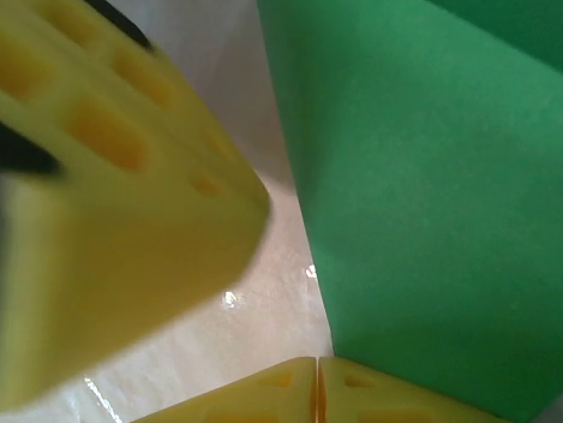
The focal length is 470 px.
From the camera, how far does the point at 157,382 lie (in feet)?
0.436

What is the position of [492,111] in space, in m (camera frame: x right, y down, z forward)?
(0.032, -0.015, 0.068)

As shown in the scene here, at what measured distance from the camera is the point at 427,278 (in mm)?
77

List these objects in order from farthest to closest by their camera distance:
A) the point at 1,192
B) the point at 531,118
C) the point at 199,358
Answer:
the point at 199,358 > the point at 531,118 > the point at 1,192

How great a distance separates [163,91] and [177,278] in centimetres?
2.7

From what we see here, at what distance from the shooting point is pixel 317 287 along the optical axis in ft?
0.311

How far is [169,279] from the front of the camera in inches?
2.48

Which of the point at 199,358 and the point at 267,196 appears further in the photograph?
the point at 199,358

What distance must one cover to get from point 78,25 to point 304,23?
42 mm

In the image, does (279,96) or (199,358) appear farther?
(199,358)

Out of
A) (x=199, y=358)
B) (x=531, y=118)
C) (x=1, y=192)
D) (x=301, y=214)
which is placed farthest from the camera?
(x=199, y=358)

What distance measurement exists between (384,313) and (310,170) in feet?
0.099

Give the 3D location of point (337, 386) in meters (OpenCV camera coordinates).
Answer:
(0.009, 0.028, 0.077)

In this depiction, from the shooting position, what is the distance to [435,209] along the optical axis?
0.246ft

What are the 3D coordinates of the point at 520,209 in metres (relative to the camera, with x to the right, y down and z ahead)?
(0.035, 0.000, 0.067)

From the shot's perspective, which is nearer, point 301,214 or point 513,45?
point 513,45

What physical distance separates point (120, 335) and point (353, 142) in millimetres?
49

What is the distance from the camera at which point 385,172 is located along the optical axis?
80 mm

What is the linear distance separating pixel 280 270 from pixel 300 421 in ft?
0.126

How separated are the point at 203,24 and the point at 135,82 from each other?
48 mm

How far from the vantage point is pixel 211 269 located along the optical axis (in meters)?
0.068

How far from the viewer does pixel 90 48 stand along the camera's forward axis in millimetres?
64

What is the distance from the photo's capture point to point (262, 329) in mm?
106
